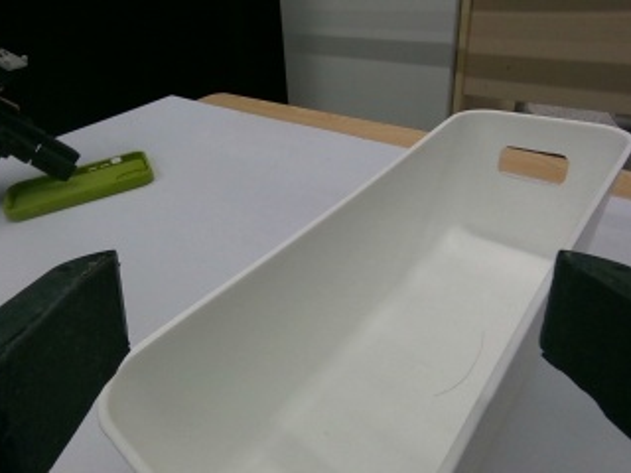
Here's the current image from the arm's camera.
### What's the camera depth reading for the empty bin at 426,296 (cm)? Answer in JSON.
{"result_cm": 28.0}

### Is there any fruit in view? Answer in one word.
No

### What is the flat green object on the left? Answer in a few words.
Looks like a phone case

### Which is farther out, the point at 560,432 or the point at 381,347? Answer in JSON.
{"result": "point at 381,347"}

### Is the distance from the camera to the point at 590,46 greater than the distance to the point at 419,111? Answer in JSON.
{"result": false}

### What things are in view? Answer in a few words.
White bin, green case, table, black grippers

